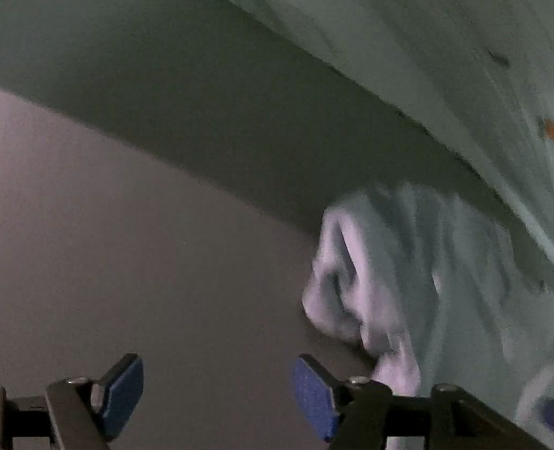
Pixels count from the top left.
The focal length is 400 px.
(1) Distance from the grey-pink tabletop at (5, 227) to the spot at pixel (167, 297) (mm)?
Solution: 109 millimeters
